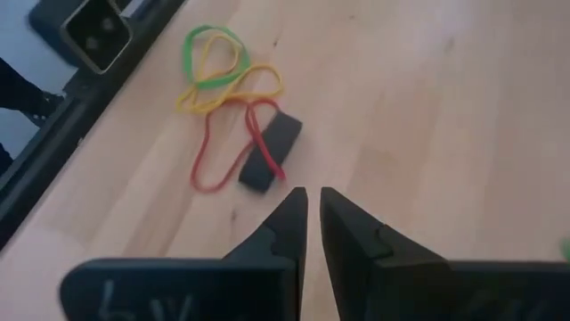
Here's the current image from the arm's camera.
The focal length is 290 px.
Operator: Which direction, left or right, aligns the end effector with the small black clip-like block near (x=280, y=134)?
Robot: The answer is left.
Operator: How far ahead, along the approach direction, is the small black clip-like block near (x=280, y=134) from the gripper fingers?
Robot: I'd say 0.095m.
